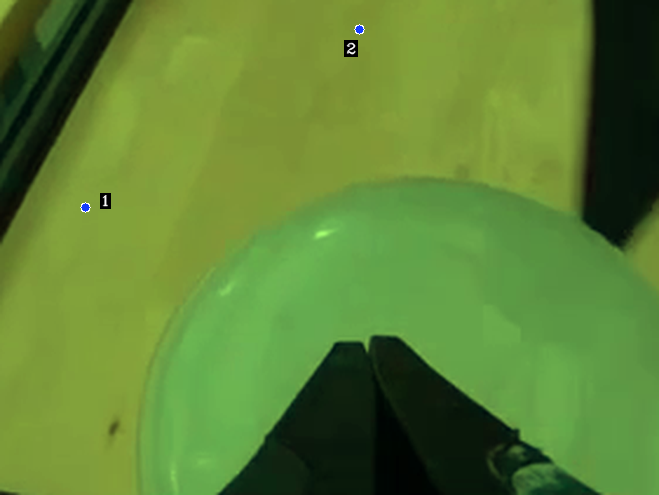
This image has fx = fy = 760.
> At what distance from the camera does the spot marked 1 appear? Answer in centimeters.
36.1cm
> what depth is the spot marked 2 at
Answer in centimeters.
41.4cm
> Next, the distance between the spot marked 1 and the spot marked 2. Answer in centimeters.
17.5cm
